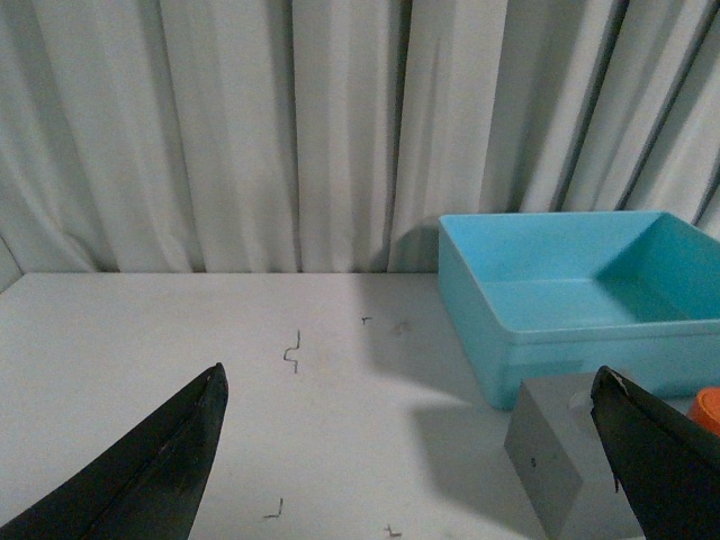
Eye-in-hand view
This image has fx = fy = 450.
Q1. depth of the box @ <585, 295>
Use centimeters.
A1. The box @ <585, 295> sits about 60.6 cm away.

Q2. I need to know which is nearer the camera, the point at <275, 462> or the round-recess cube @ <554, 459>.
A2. That would be the round-recess cube @ <554, 459>.

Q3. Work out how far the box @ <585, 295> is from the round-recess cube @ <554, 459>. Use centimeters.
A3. That's roughly 35.4 cm.

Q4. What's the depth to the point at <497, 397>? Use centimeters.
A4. The camera is 42.4 cm from the point at <497, 397>.

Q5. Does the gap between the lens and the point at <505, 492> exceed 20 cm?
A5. Yes.

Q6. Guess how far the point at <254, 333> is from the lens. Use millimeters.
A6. It's about 529 mm away.

